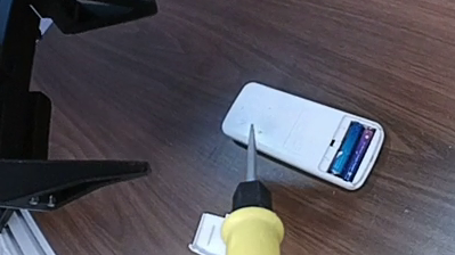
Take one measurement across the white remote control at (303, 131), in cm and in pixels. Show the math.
True size ≈ 5.4 cm
Opposite edges: (290, 164), (315, 102)
Size in the image = sqrt((315 - 290)^2 + (164 - 102)^2) = 67 px
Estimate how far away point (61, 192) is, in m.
0.192
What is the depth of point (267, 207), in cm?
11.4
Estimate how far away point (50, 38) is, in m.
0.604
